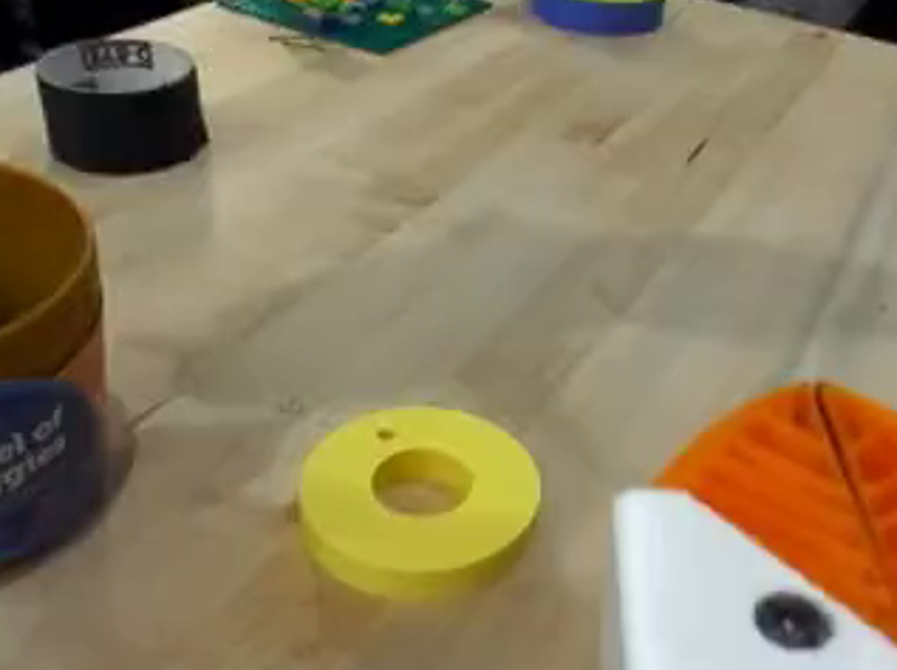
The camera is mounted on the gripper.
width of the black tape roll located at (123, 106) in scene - 85 millimetres
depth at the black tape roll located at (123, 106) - 569 millimetres
